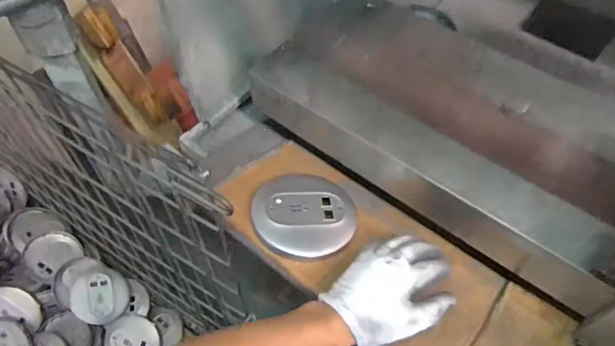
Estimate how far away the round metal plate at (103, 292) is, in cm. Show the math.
Edges: (68, 296), (130, 296)
Real span ≈ 14.6 cm
Apparent span = 130 - 68 = 62 px
Focal length ≈ 470 px
Depth = focal length * real span / apparent span = 470 * 14.6 / 62 = 110.7 cm
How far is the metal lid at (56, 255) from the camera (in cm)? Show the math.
Edges: (29, 271), (73, 235)
Real span ≈ 14.0 cm
Apparent span = sqrt((73 - 29)^2 + (271 - 235)^2) = 57 px
Depth = focal length * real span / apparent span = 470 * 14.0 / 57 = 115.4 cm
